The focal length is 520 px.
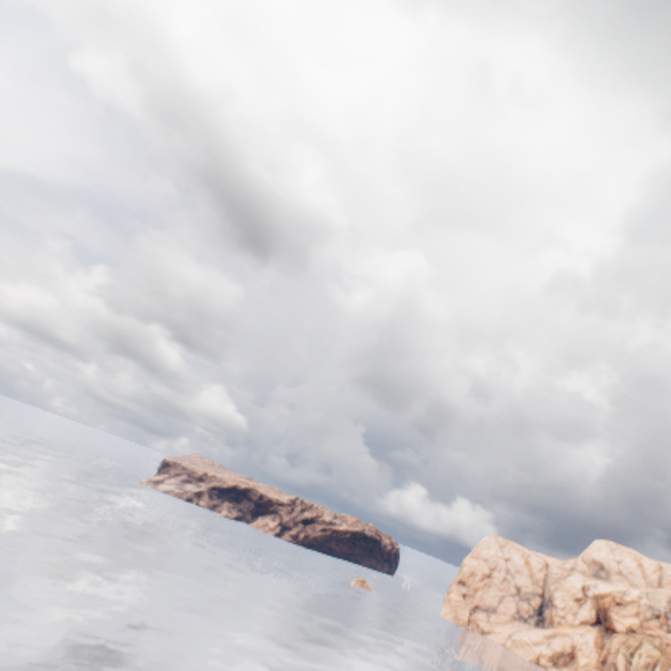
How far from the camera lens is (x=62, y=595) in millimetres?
62602

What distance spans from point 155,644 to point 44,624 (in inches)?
431

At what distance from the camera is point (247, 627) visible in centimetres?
7234

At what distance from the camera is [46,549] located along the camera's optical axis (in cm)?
7791

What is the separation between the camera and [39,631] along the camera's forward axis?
51555 mm

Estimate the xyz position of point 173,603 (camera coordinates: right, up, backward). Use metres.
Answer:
(-21.86, -38.24, -72.46)

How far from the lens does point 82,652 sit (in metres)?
49.8

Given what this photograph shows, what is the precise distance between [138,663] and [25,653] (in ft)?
32.7

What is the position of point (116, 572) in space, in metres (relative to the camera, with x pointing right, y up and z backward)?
(-31.19, -35.80, -78.04)

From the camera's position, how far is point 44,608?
5732 cm

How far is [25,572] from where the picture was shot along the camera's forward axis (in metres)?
66.0

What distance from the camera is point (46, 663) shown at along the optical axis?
45673 mm

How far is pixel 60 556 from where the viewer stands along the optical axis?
77.2m

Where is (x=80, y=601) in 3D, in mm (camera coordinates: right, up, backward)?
(-28992, -31940, -62352)
